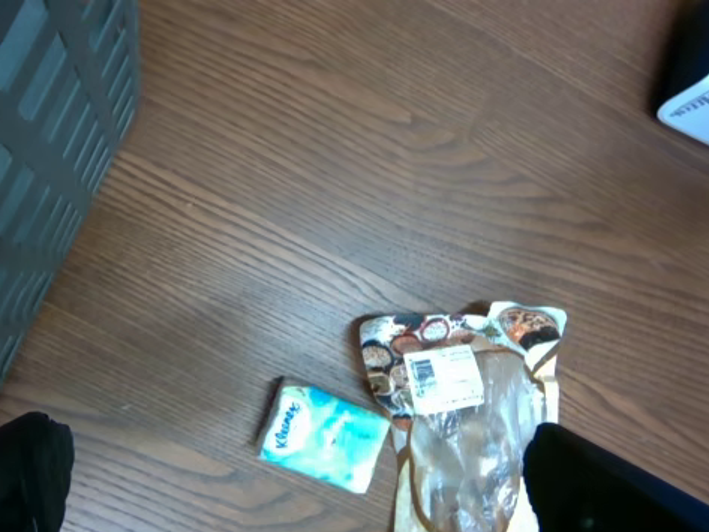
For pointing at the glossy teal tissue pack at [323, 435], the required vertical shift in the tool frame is down.
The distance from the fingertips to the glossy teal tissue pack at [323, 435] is 22.6 cm.
